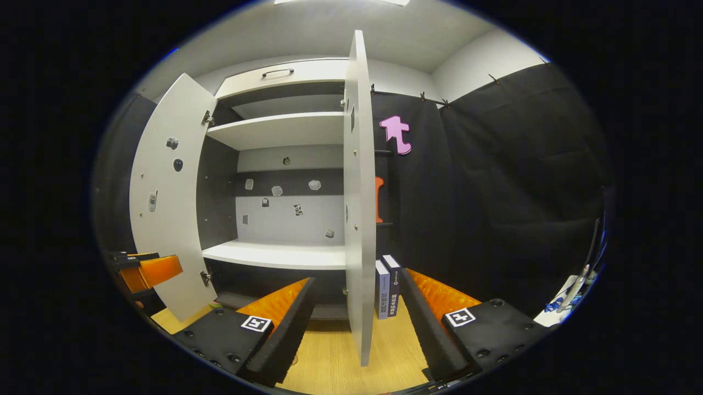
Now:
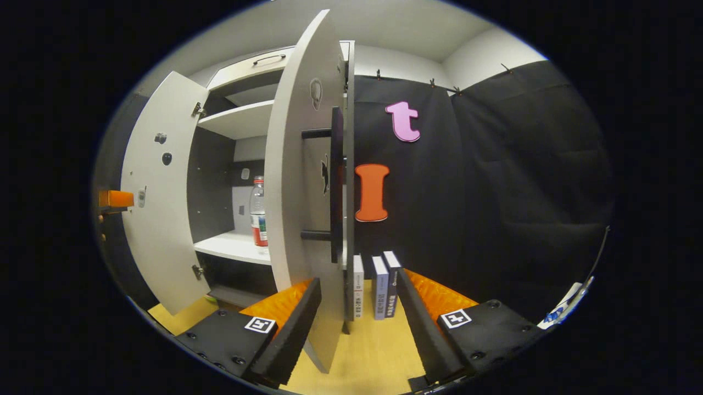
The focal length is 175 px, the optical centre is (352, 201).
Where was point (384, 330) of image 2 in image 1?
[388, 329]
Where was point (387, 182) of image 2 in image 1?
[382, 193]
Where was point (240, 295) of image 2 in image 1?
[245, 300]
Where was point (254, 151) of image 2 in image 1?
[257, 162]
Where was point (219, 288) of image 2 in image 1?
[226, 294]
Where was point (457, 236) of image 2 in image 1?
[449, 240]
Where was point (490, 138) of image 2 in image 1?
[476, 148]
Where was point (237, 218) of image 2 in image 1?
[240, 227]
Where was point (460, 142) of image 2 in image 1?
[448, 152]
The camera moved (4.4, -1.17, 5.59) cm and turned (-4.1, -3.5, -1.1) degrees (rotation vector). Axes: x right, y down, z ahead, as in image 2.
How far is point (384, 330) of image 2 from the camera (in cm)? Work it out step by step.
In image 1: (388, 329)
Lens distortion: too large to triangulate
Depth by eye ≈ 46.0 cm
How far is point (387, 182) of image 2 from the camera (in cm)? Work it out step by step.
In image 1: (382, 193)
Lens distortion: small
With the camera's turn undone = (382, 193) rotated by (4.1, 3.5, 1.1) degrees = (394, 181)
Disparity in x = 394 - 387 = 7 px, too small to triangulate
Depth by eye ≈ 82.8 cm
